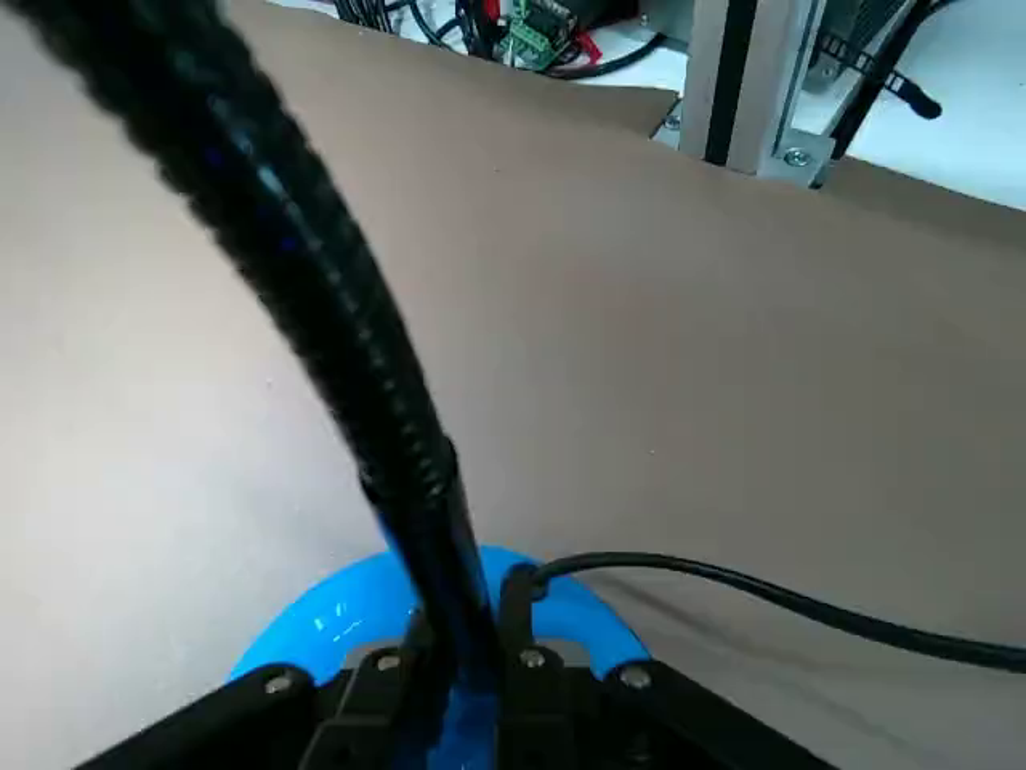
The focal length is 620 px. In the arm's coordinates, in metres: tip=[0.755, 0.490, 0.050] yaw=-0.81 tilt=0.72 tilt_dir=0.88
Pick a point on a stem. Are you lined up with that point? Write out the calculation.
Stem: at (430, 565)
Going straight down, the gripper lands at: (481, 605)
Error right in the image ~ 0.005 m (measured parallel to the ground, though from here the point appears left of the landing spot)
Error up in the image ~ -0.013 m (measured parallel to the ground, though from here the point appears above the landing spot)
Image right, in the arm's axes = (cos(yaw), sin(yaw)) = (cos(-0.81), sin(-0.81)) = (0.689, -0.724)
Image up, in the arm's axes = (-sin(yaw), cos(yaw)) = (0.724, 0.689)
Move = error right * image right + error up * image up = 0.005 * (0.689, -0.724) + (-0.013) * (0.724, 0.689) = (-0.006, -0.013) m
Target = tip + move = (0.755, 0.490) + (-0.006, -0.013) = (0.749, 0.477) m
Distance to move = sqrt((-0.006)**2 + (-0.013)**2) = 0.014 m
Lined up (within 0.02 m)? 0.014 < 0.02, so yes
